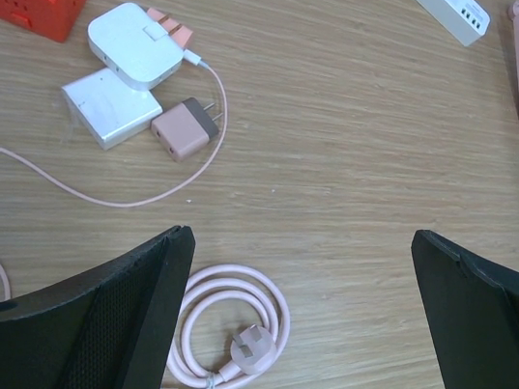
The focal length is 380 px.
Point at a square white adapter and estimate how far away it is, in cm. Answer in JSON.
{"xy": [114, 111], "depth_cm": 30.5}
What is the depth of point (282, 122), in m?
0.403
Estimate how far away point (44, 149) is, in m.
0.303
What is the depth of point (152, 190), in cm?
33.2
